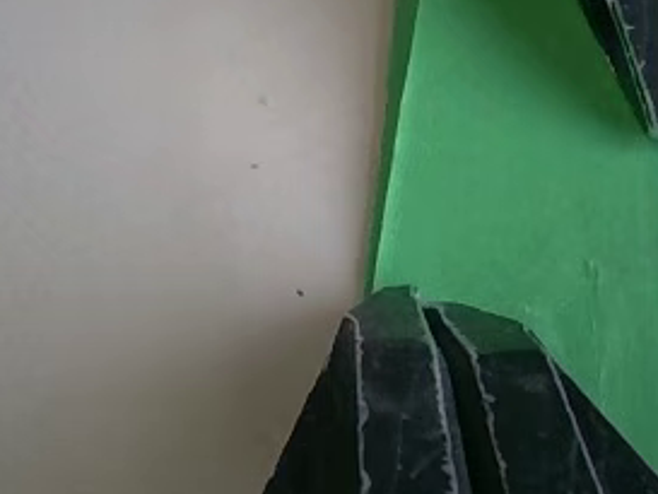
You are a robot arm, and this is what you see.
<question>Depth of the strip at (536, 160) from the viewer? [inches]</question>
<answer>4.3 inches</answer>
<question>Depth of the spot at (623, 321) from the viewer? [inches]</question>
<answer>4.0 inches</answer>
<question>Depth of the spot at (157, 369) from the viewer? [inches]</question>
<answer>4.2 inches</answer>
